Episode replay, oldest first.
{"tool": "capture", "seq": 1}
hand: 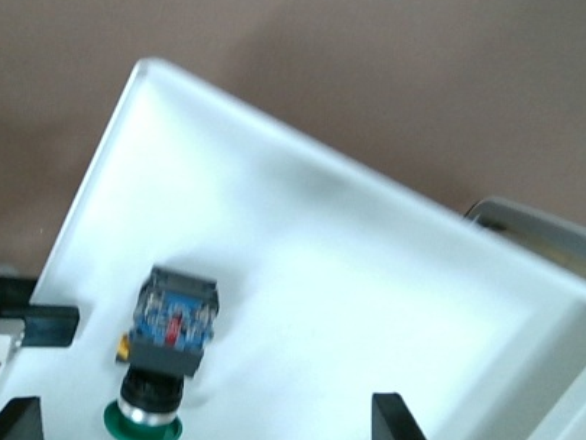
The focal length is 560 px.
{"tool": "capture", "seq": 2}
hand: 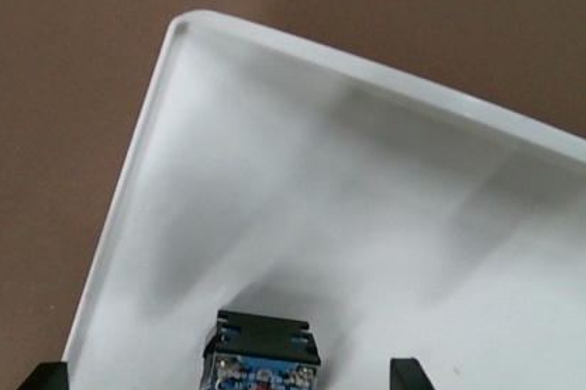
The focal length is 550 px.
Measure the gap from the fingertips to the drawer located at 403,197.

around 12.5 centimetres

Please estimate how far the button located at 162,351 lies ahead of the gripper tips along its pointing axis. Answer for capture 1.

around 12.8 centimetres

